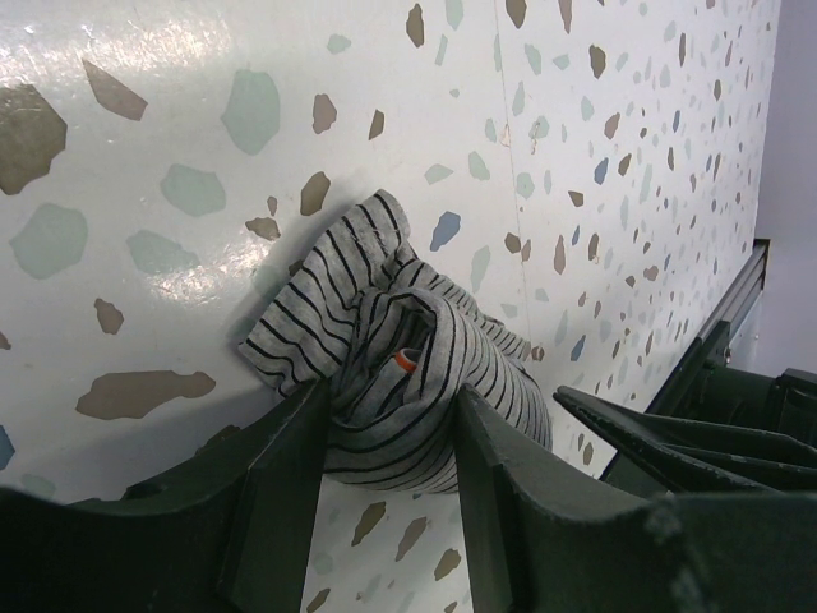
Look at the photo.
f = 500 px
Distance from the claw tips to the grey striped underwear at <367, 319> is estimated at 2 cm.
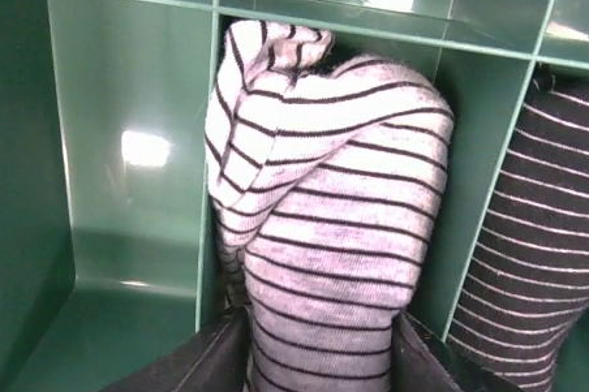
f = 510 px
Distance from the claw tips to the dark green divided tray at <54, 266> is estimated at 9 cm.
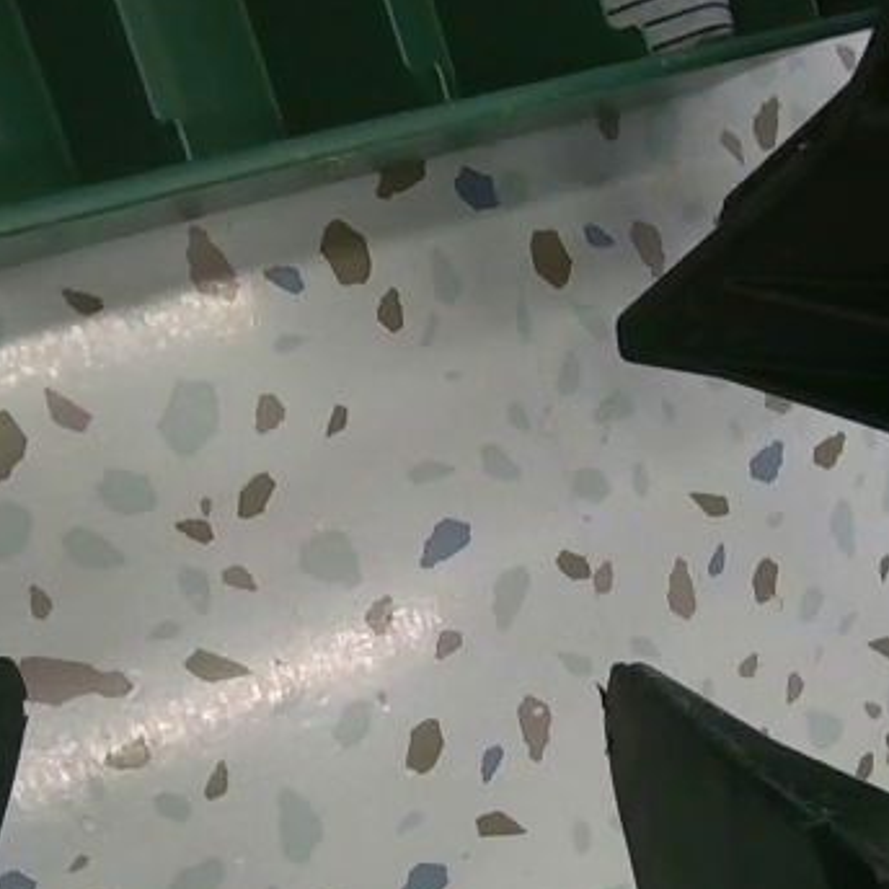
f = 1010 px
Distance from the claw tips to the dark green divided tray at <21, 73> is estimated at 18 cm.
